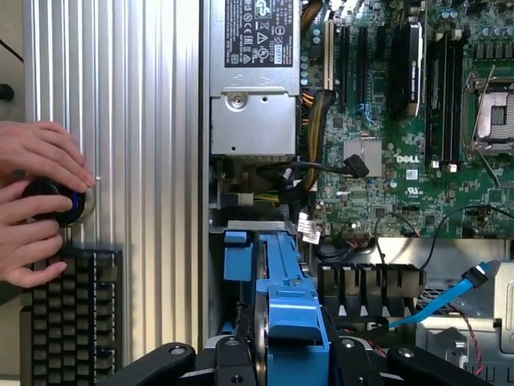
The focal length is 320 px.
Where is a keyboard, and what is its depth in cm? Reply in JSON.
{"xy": [73, 322], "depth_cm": 38.9}
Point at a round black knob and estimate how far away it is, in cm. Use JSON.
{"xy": [63, 215], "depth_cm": 38.4}
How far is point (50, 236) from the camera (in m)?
0.352
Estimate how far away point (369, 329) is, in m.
0.246
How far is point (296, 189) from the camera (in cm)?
31.5
